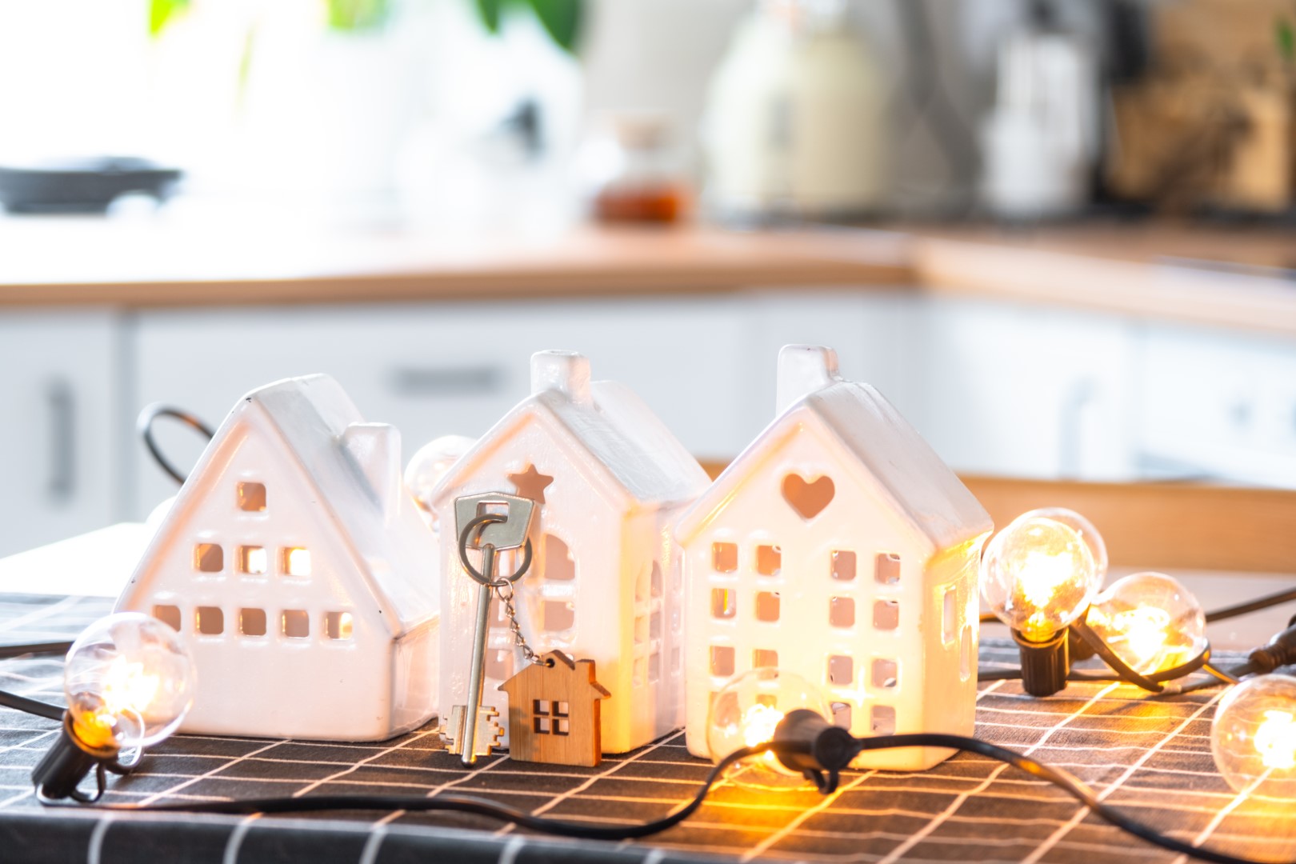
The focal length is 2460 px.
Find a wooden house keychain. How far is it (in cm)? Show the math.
Pixel: (545, 678)
Edge pixels: (480, 496), (547, 761)
Size in pixels = sqrt((547 - 480)**2 + (761 - 496)**2) = 273 px
Real size ~ 7.3 cm
Depth = focal length * real size / size in pixels = 2460 * 7.3 / 273 = 65.8 cm
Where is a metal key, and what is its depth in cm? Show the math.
Pixel: (489, 543)
Edge pixels: (466, 763), (499, 494)
Size in pixels = sqrt((499 - 466)**2 + (763 - 494)**2) = 271 px
Real size ~ 7.3 cm
Depth = focal length * real size / size in pixels = 2460 * 7.3 / 271 = 66.3 cm
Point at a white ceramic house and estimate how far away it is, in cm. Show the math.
Pixel: (836, 568)
Edge pixels: (786, 350), (890, 766)
Size in pixels = sqrt((890 - 786)**2 + (766 - 350)**2) = 429 px
Real size ~ 11.5 cm
Depth = focal length * real size / size in pixels = 2460 * 11.5 / 429 = 65.9 cm
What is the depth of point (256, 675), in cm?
68.3
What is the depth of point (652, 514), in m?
0.671
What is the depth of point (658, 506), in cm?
67.3
